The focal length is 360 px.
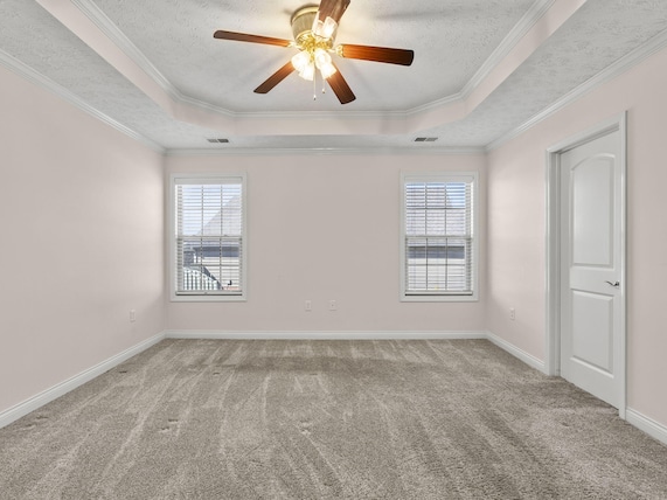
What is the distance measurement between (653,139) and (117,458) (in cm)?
380

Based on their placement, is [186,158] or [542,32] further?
[186,158]

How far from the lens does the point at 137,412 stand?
2590 millimetres

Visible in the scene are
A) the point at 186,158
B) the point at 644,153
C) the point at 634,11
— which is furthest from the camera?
the point at 186,158

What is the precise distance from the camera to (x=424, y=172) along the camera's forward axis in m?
4.84

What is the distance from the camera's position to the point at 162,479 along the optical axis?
72.7 inches

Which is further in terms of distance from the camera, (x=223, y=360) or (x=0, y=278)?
(x=223, y=360)

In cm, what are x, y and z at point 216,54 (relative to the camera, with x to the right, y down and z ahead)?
(-95, -158, 290)

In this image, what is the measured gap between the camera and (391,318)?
4.85 m

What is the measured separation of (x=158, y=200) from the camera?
460 cm

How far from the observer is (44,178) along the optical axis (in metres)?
2.75

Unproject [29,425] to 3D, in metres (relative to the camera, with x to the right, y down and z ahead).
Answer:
(-2.05, 1.19, 2.38)

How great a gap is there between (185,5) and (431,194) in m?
3.54

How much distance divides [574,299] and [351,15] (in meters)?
3.00

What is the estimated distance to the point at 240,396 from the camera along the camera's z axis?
2891mm

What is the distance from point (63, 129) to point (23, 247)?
107cm

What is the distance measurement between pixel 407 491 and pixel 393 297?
3.13 metres

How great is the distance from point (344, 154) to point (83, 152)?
114 inches

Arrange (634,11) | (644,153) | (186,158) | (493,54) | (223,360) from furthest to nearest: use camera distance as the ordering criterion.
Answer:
(186,158)
(223,360)
(493,54)
(644,153)
(634,11)

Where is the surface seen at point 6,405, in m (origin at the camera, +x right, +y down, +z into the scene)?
(-2.24, 1.07, 2.40)

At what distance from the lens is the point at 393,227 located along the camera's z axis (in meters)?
4.83

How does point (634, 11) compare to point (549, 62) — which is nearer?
point (634, 11)

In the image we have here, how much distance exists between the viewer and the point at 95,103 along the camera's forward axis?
3201mm
